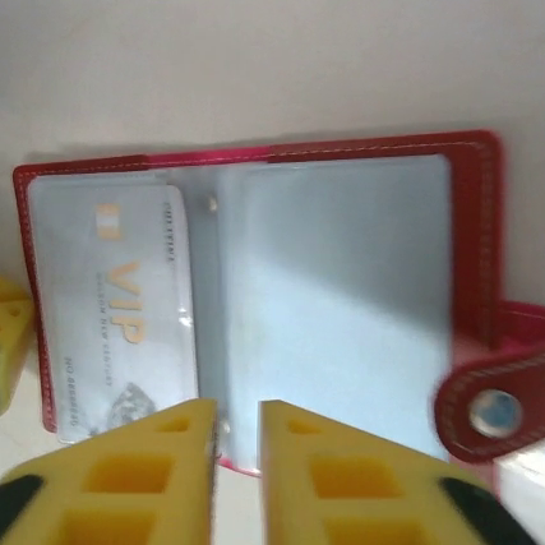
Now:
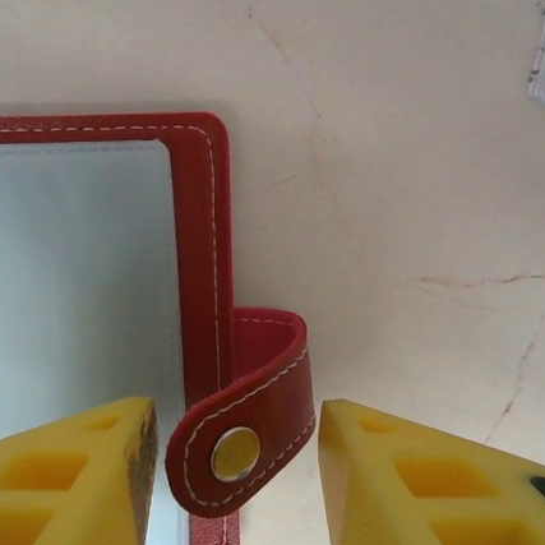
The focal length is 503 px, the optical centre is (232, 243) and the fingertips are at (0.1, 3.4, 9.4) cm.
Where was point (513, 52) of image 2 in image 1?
out of view
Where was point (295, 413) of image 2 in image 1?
out of view
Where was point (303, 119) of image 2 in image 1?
out of view
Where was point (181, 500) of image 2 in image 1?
[443, 438]
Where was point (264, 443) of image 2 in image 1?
[525, 413]
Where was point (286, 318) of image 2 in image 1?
out of view
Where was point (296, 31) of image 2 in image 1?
out of view
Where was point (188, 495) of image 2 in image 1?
[448, 435]
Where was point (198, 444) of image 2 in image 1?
[461, 395]
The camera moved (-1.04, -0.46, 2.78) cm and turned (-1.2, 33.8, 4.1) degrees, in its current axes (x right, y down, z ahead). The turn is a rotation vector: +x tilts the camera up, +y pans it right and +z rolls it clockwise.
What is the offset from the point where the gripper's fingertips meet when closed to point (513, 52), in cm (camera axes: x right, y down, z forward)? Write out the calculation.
In image 1: out of view, so can't triangulate
Estimated depth ≈ 11.0 cm
Right of the camera = (x - centre x) * depth / focal length = (513 - 232) * 11.0 / 503 = 6.1 cm
Down from the camera = (y - centre y) * depth / focal length = (52 - 243) * 11.0 / 503 = -4.2 cm
From the fingertips = (right, down, depth) - fingertips = (6.1, -4.2, 11.0) - (0.1, 3.4, 9.4) = (6.0, -7.6, 1.6) cm
If I closed now, would that point be between the fingertips? no
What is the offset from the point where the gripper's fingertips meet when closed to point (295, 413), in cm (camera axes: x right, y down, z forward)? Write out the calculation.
In image 1: out of view, so can't triangulate
Estimated depth ≈ 8.9 cm
Right of the camera = (x - centre x) * depth / focal length = (295 - 232) * 8.9 / 503 = 1.1 cm
Down from the camera = (y - centre y) * depth / focal length = (413 - 243) * 8.9 / 503 = 3.0 cm
From the fingertips = (right, down, depth) - fingertips = (1.1, 3.0, 8.9) - (0.1, 3.4, 9.4) = (1.0, -0.4, -0.5) cm
If I closed now, would that point be between the fingertips? yes
